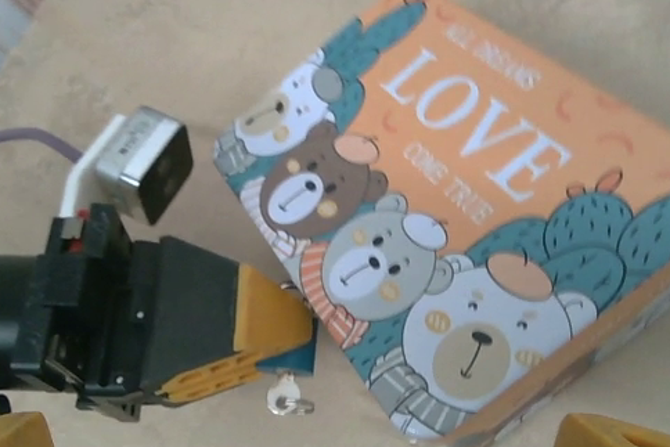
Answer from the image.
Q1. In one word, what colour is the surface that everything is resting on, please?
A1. Beige

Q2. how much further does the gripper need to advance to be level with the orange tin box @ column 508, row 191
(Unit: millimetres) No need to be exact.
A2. 112

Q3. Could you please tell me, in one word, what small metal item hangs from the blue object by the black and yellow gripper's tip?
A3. Key

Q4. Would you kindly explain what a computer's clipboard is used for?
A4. It temporarily holds copied or cut data so that it can be pasted elsewhere.

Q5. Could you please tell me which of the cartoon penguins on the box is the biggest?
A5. They're bears, not penguins; the front white one is biggest.

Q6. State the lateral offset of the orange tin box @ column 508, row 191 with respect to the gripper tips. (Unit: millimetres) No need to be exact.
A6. right 73

